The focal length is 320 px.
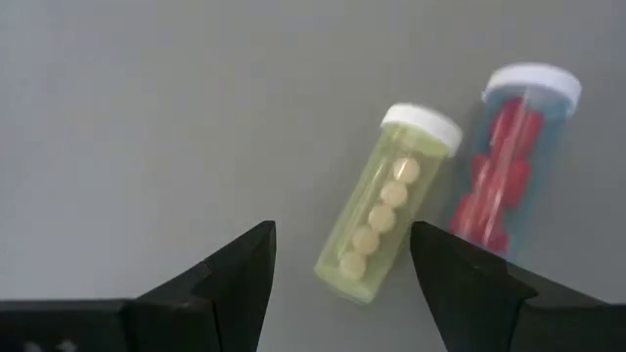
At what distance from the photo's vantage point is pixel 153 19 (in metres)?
0.15

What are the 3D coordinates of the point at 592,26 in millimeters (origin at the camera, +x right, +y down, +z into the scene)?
(110, -61, 125)

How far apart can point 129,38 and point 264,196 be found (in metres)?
0.10

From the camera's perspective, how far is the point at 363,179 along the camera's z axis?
0.12 m

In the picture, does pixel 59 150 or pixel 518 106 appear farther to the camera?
pixel 59 150

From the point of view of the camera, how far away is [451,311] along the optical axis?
80 millimetres

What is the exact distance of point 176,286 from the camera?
62mm

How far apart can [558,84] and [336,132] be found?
75 mm

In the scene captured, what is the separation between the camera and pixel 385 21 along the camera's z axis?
13.7cm

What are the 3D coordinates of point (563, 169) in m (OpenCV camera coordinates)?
(0.093, -0.003, 0.118)

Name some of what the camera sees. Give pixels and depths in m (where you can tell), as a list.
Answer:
- yellow-green bottle [390,199]: 0.111 m
- clear bottle [509,157]

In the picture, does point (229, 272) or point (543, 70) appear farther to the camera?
point (543, 70)

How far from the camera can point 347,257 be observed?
115 mm

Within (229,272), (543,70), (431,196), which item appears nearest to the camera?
(229,272)

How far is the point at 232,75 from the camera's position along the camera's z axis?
142 millimetres

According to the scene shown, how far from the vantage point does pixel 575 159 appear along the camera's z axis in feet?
0.39

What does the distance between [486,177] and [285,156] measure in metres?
0.08
